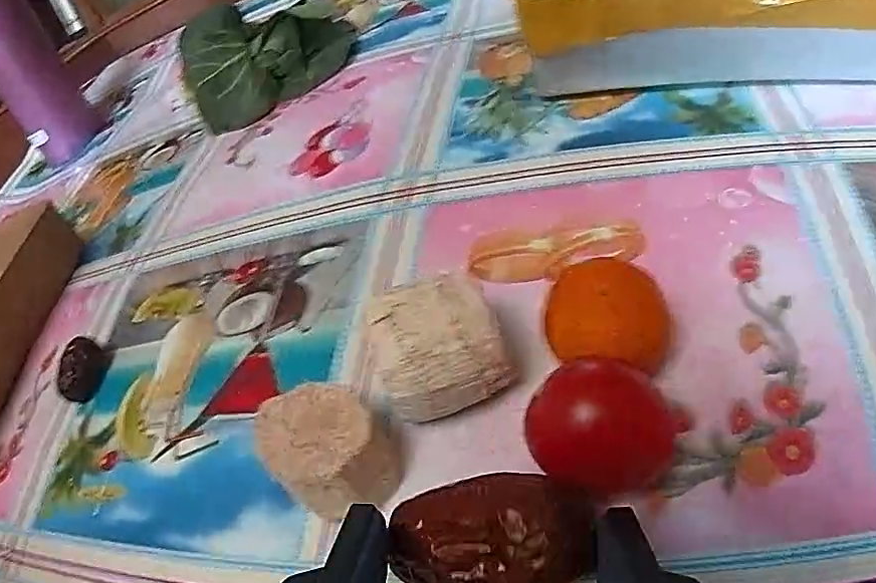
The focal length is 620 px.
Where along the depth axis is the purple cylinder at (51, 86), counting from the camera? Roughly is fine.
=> 0.38 m, roughly.
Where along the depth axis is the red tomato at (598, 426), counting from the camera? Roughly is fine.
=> 0.12 m, roughly.
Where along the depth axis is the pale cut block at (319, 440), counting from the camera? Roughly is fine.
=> 0.14 m, roughly.
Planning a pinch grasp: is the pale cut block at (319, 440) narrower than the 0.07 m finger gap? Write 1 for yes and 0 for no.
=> 1
